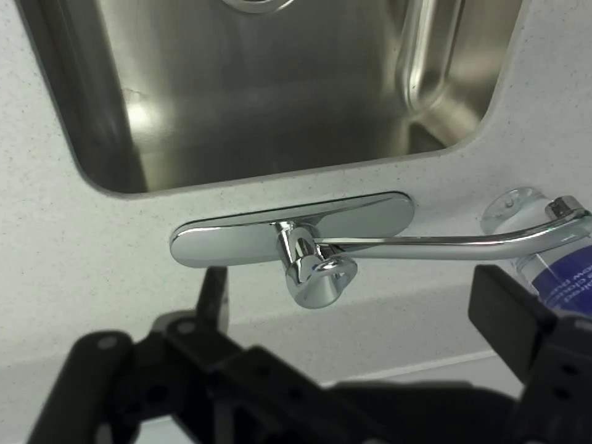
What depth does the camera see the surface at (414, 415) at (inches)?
Its depth is about 3.5 inches.

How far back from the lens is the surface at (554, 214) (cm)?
34.6 centimetres.

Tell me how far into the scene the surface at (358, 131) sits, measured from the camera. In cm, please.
It's roughly 55.2 centimetres from the lens.

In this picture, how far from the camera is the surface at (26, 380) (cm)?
The depth is 49.9 centimetres.

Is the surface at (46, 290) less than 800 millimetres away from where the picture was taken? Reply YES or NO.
YES

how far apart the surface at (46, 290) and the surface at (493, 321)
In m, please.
approx 0.442 metres

